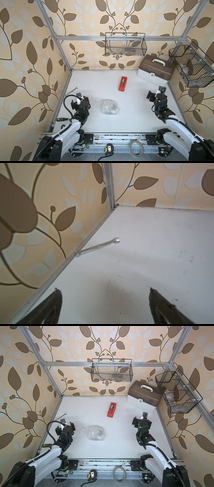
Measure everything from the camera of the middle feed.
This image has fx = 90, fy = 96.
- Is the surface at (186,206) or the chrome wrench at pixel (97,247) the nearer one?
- The chrome wrench at pixel (97,247) is closer.
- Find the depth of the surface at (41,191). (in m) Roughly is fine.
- Roughly 0.24 m from the viewpoint.
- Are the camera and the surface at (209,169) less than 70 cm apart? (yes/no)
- yes
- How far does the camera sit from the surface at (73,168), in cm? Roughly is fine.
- Roughly 29 cm from the viewpoint.
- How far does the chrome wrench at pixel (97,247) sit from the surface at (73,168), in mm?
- Around 256 mm.
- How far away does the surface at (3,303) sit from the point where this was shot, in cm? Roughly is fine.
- It's 23 cm away.
